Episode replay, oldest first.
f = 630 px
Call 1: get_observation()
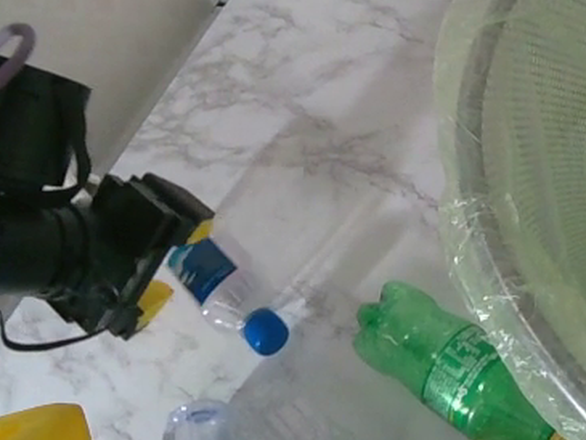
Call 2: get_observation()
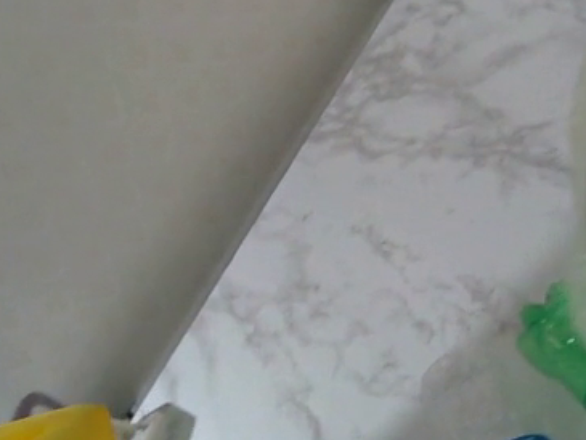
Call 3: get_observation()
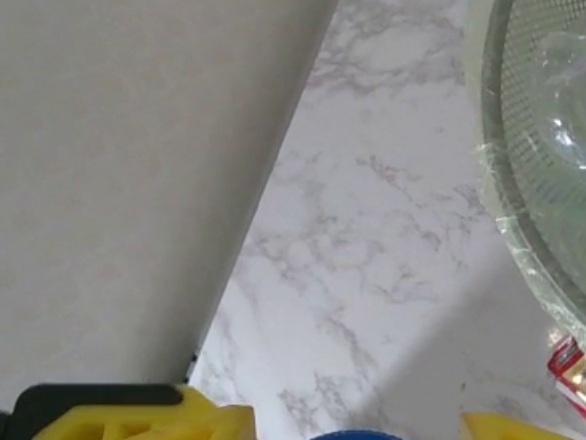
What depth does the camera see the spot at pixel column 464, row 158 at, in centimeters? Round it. approx. 58 cm
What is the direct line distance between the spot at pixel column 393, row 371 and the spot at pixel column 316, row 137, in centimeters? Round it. approx. 30 cm
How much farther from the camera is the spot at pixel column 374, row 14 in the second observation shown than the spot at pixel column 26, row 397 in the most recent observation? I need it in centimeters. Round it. 65 cm
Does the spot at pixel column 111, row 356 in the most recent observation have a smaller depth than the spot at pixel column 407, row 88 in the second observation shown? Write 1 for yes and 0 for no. 0
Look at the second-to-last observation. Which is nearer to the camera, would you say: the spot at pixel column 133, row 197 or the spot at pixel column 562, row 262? the spot at pixel column 562, row 262
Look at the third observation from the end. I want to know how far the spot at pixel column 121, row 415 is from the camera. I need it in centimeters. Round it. approx. 54 cm
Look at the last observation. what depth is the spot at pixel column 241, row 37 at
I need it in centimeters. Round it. approx. 82 cm
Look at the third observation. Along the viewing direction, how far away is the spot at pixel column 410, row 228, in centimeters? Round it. approx. 60 cm
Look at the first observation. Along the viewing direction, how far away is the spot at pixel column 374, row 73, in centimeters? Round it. approx. 61 cm
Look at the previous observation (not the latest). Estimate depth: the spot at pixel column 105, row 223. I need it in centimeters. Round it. approx. 71 cm
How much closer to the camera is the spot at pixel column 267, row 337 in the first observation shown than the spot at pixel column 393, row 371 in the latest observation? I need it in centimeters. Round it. 10 cm
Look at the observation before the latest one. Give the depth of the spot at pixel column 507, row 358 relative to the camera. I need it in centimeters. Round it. approx. 46 cm
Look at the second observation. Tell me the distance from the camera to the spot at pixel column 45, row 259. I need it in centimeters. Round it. approx. 68 cm
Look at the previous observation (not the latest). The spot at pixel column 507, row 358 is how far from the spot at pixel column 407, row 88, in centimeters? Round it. approx. 33 cm
